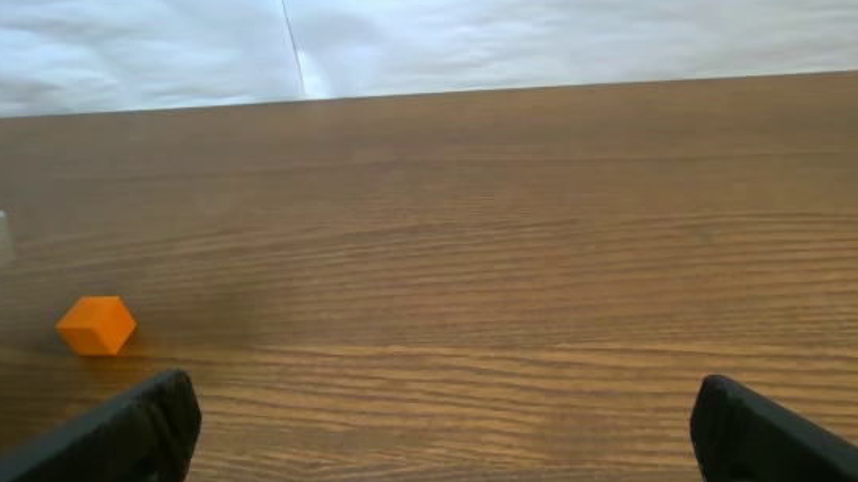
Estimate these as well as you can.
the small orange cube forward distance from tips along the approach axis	17.1 centimeters
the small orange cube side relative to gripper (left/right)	Left
